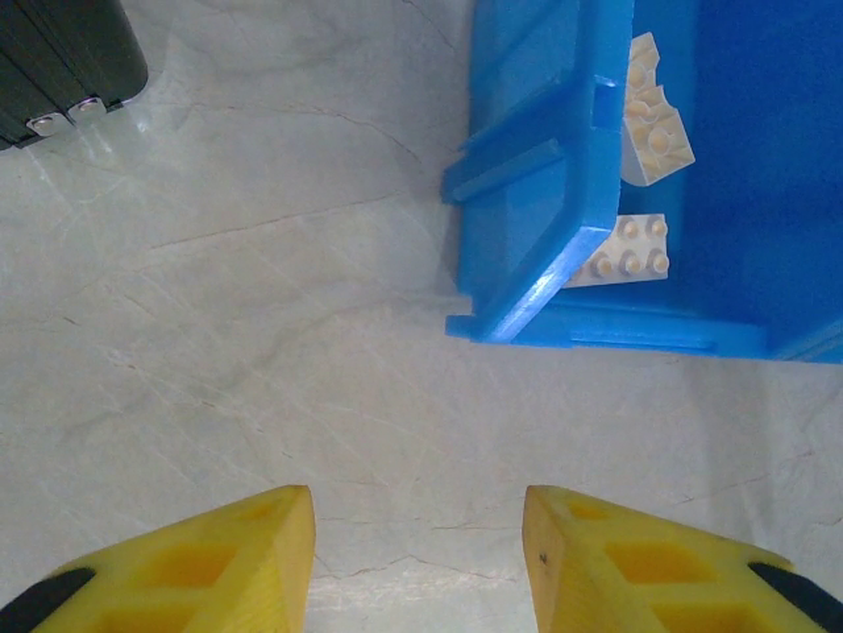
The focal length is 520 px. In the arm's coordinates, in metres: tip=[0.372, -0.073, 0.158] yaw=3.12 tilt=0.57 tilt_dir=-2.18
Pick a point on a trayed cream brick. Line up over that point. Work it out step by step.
Trayed cream brick: at (626, 252)
Where the gripper would land: (310, 403)
Gap right in the image ≈ 0.144 m
Gap up in the image ≈ 0.066 m
Image right, in the arm's axes = (cos(yaw), sin(yaw)) = (cos(3.12), sin(3.12)) = (-1.000, 0.022)
Image up, in the arm's axes = (-sin(yaw), cos(yaw)) = (-0.022, -1.000)
Move = gap right × image right + gap up × image up = 0.144 × (-1.000, 0.022) + 0.066 × (-0.022, -1.000) = (-0.145, -0.063) m
New position = tip + move = (0.372, -0.073) + (-0.145, -0.063) = (0.227, -0.136) m
Distance to move = √((-0.145)² + (-0.063)²) = 0.158 m
Lined up to begin with (within 0.02 m)? 0.158 ≥ 0.02, so no
